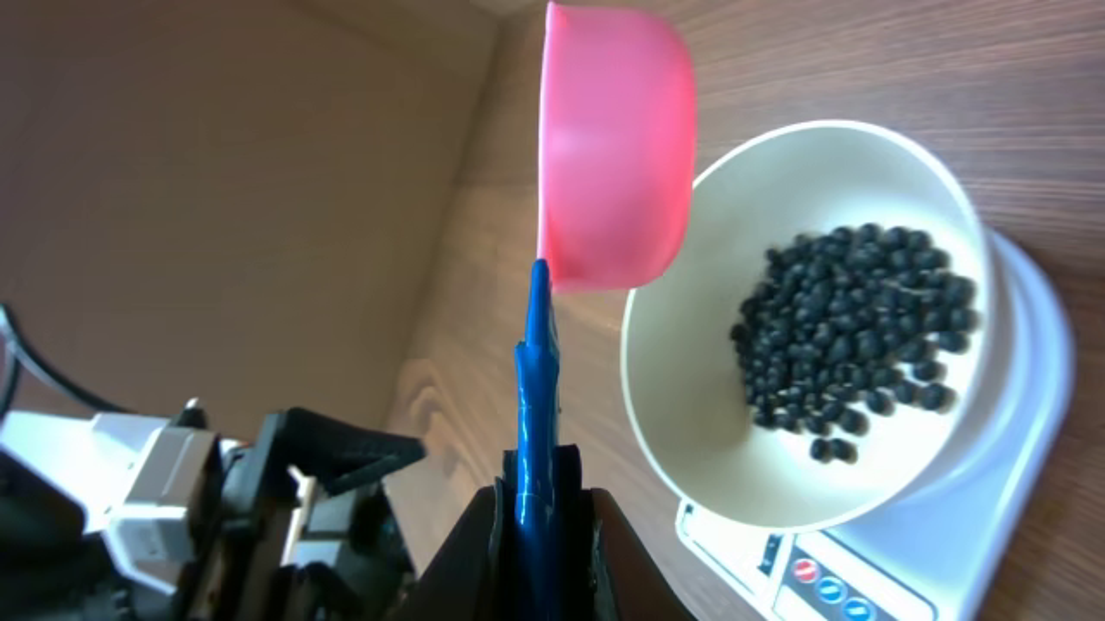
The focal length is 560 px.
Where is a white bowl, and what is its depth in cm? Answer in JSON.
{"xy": [822, 175], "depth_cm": 25.1}
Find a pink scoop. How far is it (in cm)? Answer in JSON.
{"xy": [615, 152], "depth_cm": 12.2}
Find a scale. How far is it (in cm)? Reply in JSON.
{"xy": [900, 566], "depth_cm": 23.6}
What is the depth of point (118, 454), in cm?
22.6
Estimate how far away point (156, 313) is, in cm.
79.5
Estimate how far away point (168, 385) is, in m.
0.832
